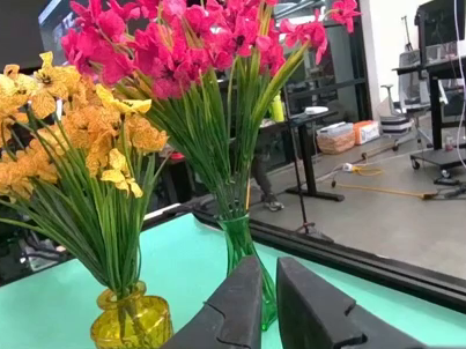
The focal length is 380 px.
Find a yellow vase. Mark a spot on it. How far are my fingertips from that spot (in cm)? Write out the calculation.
Where the fingertips would meet: at (275, 273), depth: about 10.9 cm
Yellow vase: at (131, 320), depth: about 32.8 cm
Ahead = object depth - fingertip depth = 32.8 - 10.9 = 21.9 cm
Right of the fingertips: about -10.5 cm
Down from the fingertips: about 7.9 cm
Distance = sqrt(ahead^2 + right^2 + down^2) = sqrt(21.9^2 + (-10.5)^2 + 7.9^2) = 25.5 cm
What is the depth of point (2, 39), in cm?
308.5
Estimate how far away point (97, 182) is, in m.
0.29
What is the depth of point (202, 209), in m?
0.81
